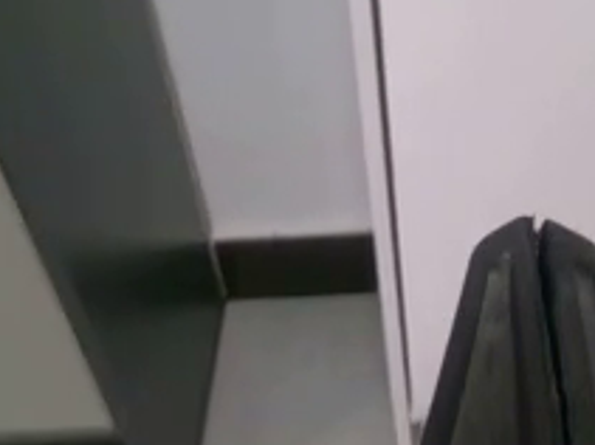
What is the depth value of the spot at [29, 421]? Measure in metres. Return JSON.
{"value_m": 0.676}
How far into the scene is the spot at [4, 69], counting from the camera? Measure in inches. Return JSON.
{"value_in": 20.9}
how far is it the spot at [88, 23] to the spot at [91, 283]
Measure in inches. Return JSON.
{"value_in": 6.8}
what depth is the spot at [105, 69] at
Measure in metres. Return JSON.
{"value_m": 0.687}
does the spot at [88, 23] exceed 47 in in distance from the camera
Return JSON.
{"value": false}
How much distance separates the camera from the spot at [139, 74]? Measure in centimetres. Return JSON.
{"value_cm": 75.8}
